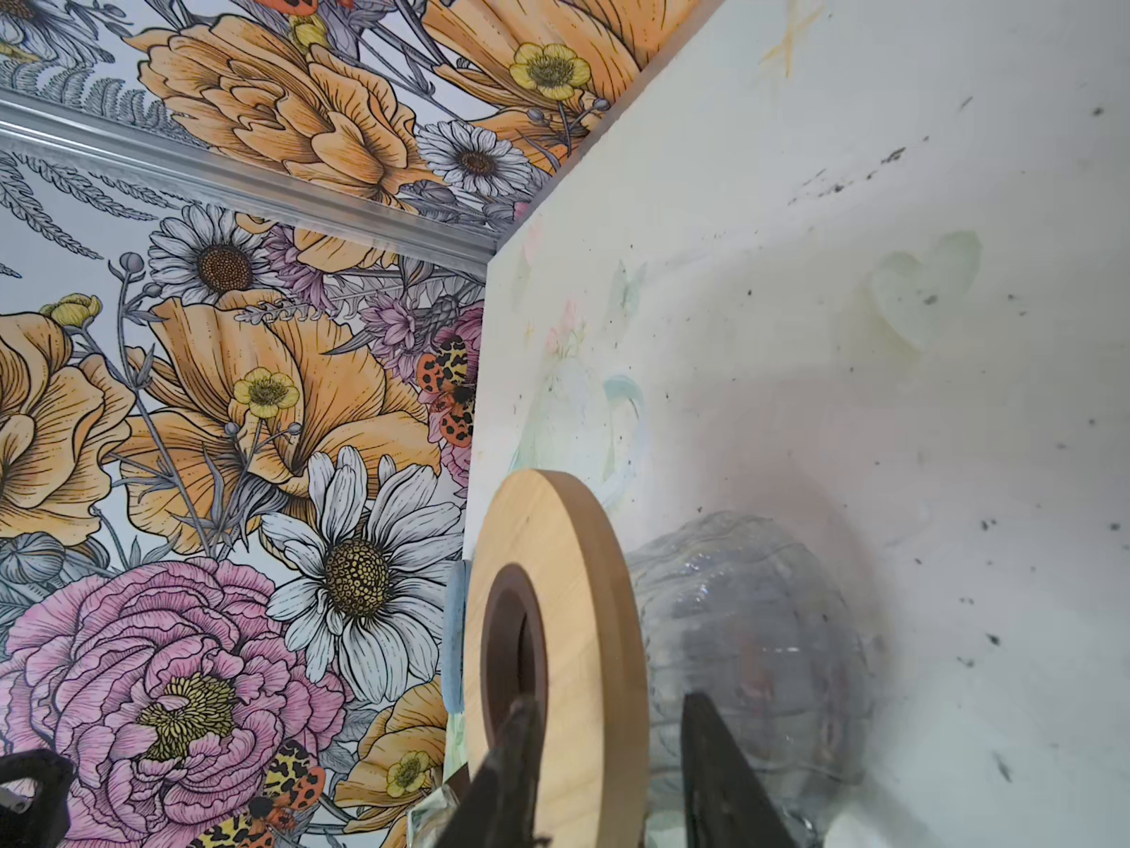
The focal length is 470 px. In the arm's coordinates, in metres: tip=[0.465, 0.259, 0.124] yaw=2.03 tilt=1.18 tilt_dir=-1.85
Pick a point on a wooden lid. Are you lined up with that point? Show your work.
Wooden lid: pixel (550, 628)
Where the gripper would land if lowered vertically: (633, 715)
Gap right in the picture ≈ -0.033 m
Gap up in the picture ≈ 0.012 m
Picture right, in the arm's axes = (cos(yaw), sin(yaw)) = (cos(2.03), sin(2.03)) = (-0.443, 0.896)
Picture up, in the arm's axes = (-sin(yaw), cos(yaw)) = (-0.896, -0.443)
Move = gap right · picture right + gap up · picture up = -0.033 · (-0.443, 0.896) + 0.012 · (-0.896, -0.443) = (0.004, -0.035) m
Target = tip + move = (0.465, 0.259) + (0.004, -0.035) = (0.469, 0.224) m
Distance to move = √(0.004² + (-0.035)²) = 0.035 m
Lined up (within 0.02 m)? 0.035 ≥ 0.02, so no
